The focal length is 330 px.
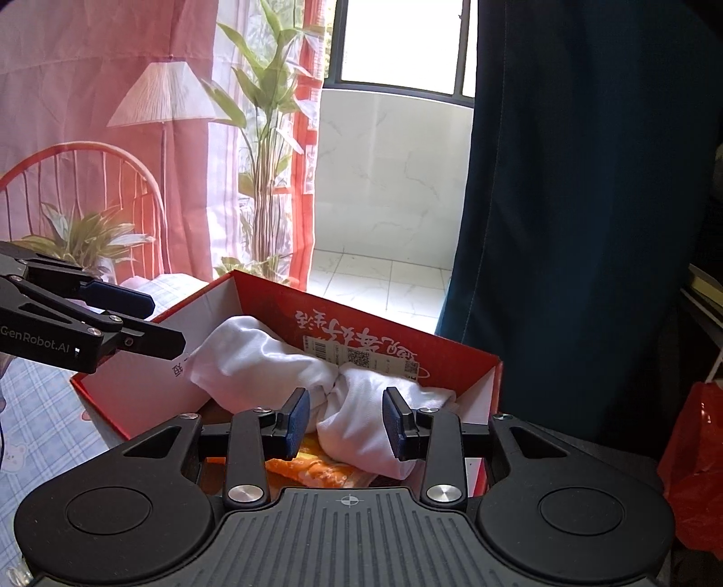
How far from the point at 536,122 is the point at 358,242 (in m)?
1.801

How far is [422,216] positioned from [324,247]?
0.640 meters

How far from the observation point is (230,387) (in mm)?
277

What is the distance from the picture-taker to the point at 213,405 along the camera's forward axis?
0.350m

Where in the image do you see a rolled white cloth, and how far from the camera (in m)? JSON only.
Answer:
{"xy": [271, 361], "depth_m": 0.287}

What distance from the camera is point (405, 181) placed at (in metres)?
1.788

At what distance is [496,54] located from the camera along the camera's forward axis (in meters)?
0.239

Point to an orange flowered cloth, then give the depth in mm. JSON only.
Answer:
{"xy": [316, 470], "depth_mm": 237}

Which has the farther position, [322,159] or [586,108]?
[322,159]

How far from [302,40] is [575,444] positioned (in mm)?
1020

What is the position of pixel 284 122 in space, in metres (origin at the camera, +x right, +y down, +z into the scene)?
(-0.152, -0.494, 0.751)

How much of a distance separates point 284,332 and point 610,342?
372 millimetres

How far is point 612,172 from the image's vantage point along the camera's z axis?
0.720 ft

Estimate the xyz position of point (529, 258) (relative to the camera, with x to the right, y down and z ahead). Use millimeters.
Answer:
(202, -63, 326)

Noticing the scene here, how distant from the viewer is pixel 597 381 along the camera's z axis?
0.318 meters

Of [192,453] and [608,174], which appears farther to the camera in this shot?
[608,174]

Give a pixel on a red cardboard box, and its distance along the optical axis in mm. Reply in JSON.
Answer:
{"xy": [271, 301], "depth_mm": 366}

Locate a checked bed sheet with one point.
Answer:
[39,419]

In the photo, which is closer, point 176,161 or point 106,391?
point 106,391

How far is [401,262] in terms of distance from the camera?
6.680ft

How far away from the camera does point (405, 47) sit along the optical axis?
4.819ft
